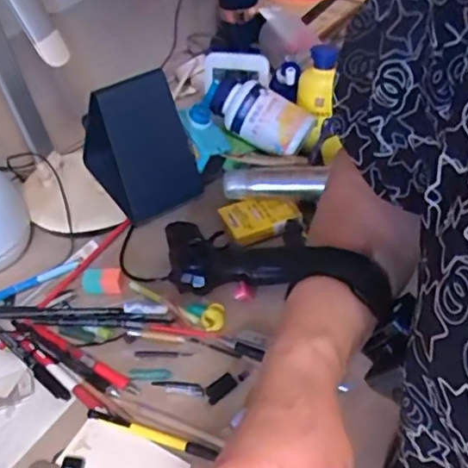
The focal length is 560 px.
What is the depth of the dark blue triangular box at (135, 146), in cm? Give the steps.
Edges: (111, 85), (160, 215)
True size ≈ 16.7 cm
Size in pixels = √((160 - 111)² + (215 - 85)²) = 139 px
Depth = focal length · true size / size in pixels = 560 · 16.7 / 139 = 67.3 cm
